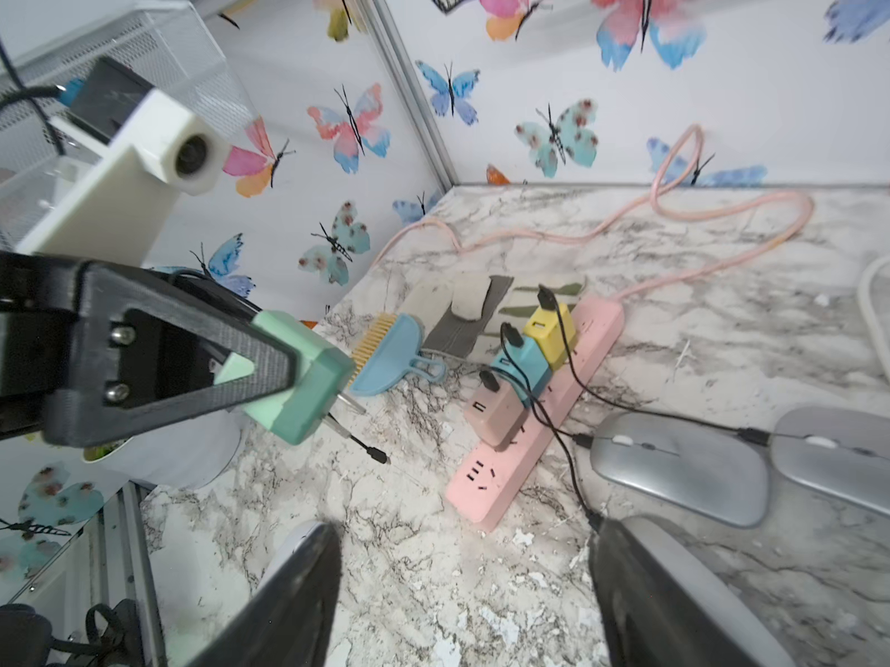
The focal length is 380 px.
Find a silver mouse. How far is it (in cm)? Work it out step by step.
Pixel: (676, 459)
Endpoints: (669, 501), (698, 425)
Apparent size = √((698 - 669)² + (501 - 425)²) = 81 px
Real size ≈ 5.5 cm
Distance = focal length · real size / apparent size = 380 · 5.5 / 81 = 25.8 cm
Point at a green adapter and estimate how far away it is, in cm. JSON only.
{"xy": [293, 410], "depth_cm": 15.9}
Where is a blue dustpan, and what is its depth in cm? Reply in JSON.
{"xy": [394, 359], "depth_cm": 47.4}
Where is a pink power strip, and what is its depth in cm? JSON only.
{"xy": [490, 476], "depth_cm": 30.2}
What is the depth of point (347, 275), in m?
0.722
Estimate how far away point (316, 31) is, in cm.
58.9
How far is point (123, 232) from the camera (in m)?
0.165
